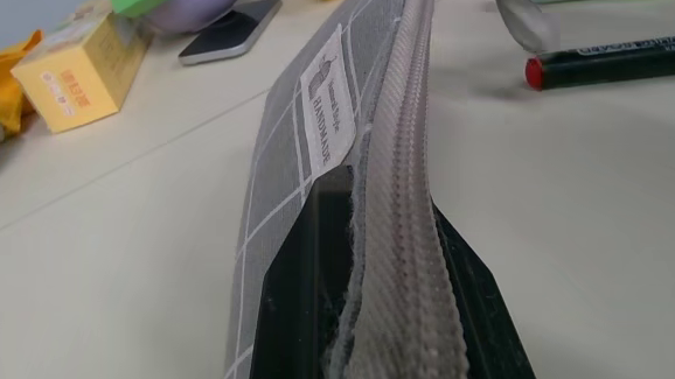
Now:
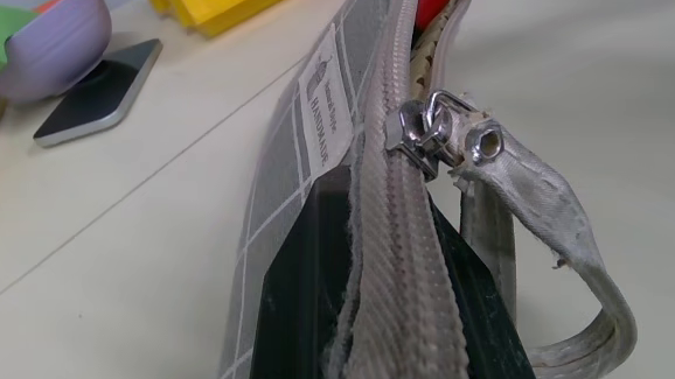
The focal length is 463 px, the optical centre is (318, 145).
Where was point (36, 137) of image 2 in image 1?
[181, 56]
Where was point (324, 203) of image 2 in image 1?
on the gripper
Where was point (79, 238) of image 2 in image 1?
[212, 121]
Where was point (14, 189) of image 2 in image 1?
[161, 91]
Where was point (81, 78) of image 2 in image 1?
[216, 19]
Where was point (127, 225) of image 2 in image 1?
[248, 116]
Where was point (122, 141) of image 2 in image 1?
[245, 66]
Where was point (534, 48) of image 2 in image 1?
[592, 24]
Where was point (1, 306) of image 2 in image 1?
[157, 154]
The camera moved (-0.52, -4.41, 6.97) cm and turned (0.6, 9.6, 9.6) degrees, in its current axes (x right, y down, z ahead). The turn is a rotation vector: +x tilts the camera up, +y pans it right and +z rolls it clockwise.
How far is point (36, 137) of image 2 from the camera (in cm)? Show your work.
Match in image 1: (181, 56)
Lens distortion: small
With the camera's turn undone = (181, 56) rotated by (-0.6, -9.6, -9.6) degrees = (78, 87)
Shift in y = 87 − 137 = -50 px
Pixels from centre = 87 − 145 = -58 px
Depth = (focal length × move down − pixels from centre × move ahead) ÷ shift = (463 × (-4.41) − (-58) × 6.97) ÷ (-50) = (-2041.83 − (-404.26)) ÷ (-50) = -1637.57 ÷ (-50) = 32.8 cm
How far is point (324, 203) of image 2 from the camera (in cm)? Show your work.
Match in image 1: it moves with the camera, so can't triangulate
Depth ≈ 7.5 cm
